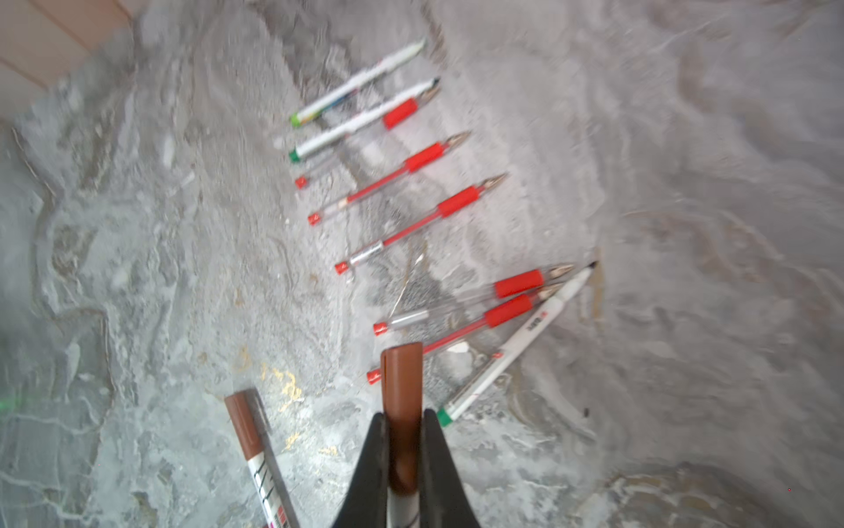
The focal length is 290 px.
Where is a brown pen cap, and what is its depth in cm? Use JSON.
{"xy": [400, 358], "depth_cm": 8.1}
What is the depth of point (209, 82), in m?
0.28
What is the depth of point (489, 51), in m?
0.24
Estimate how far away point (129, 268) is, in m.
0.25
